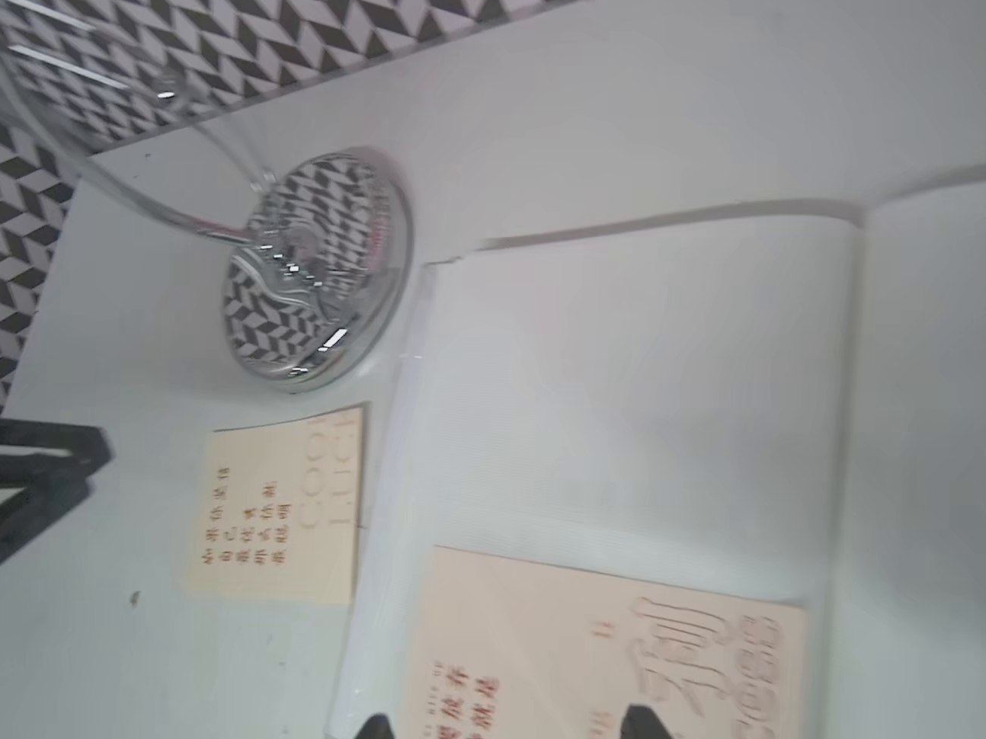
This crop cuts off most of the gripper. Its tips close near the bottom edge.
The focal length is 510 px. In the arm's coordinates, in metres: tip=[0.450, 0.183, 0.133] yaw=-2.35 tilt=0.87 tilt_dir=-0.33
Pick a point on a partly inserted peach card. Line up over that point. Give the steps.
Partly inserted peach card: at (541, 646)
Going straight down, the gripper lands at: (610, 668)
Error right in the image ≈ -0.028 m
Error up in the image ≈ 0.005 m
Image right, in the arm's axes = (cos(yaw), sin(yaw)) = (cos(-2.35), sin(-2.35)) = (-0.703, -0.711)
Image up, in the arm's axes = (-sin(yaw), cos(yaw)) = (0.711, -0.703)
Move = error right * image right + error up * image up = -0.028 * (-0.703, -0.711) + 0.005 * (0.711, -0.703) = (0.023, 0.016) m
Target = tip + move = (0.450, 0.183) + (0.023, 0.016) = (0.473, 0.199) m
Distance to move = sqrt(0.023^2 + 0.016^2) = 0.028 m
Lined up already (within 0.02 m)? 0.028 >= 0.02, so no
